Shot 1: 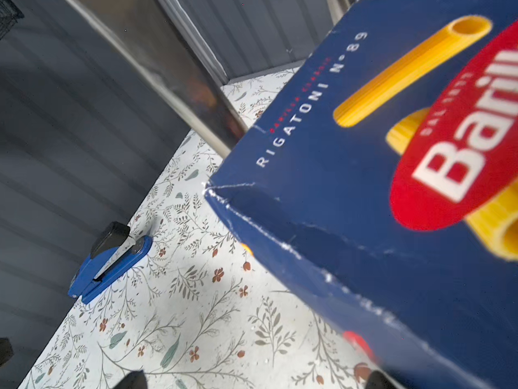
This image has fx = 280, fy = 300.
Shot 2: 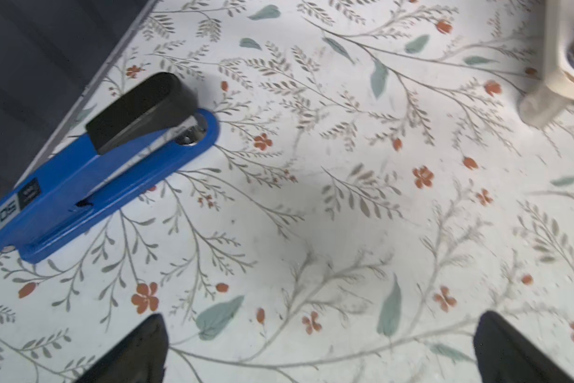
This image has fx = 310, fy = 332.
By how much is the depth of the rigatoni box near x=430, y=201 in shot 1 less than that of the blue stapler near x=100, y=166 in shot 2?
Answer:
0.123 m.
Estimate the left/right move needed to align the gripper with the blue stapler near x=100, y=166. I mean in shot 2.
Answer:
Left by 0.138 m.
